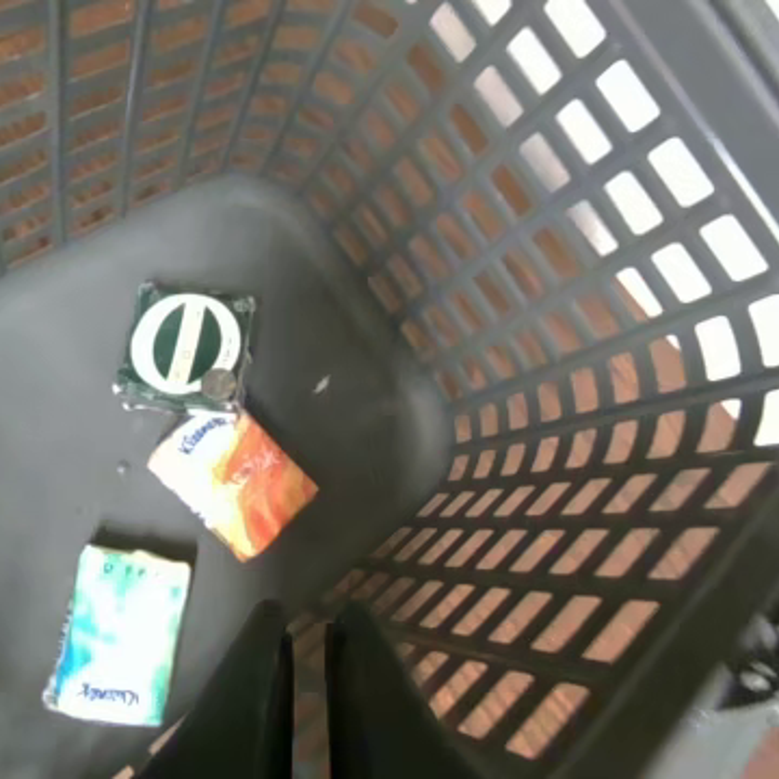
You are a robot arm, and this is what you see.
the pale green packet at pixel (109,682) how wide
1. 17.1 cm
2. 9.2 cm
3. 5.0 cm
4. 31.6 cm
3.
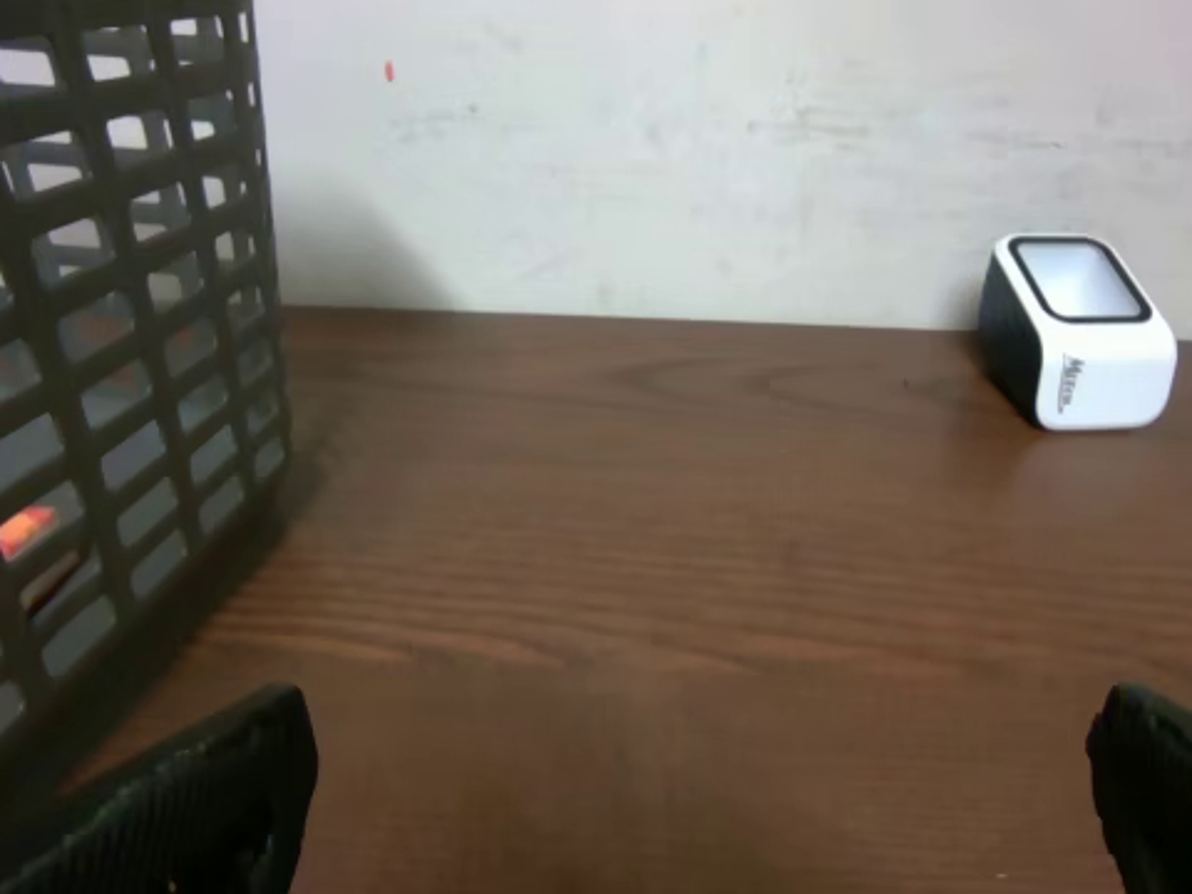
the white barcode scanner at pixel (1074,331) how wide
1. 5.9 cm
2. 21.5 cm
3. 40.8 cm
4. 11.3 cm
4.
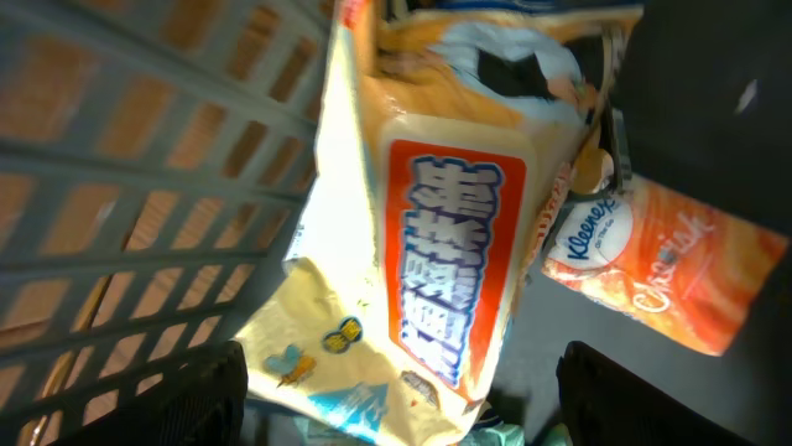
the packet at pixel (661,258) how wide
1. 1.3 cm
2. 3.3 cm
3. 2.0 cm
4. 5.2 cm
4.
